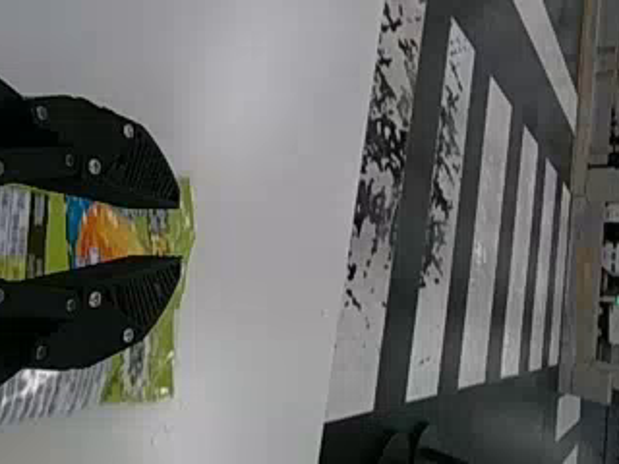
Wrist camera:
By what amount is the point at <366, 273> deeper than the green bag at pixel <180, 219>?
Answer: About 161.0cm.
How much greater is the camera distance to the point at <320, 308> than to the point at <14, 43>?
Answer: Close to 22.8cm.
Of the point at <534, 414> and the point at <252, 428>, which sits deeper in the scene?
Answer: The farther one is the point at <534, 414>.
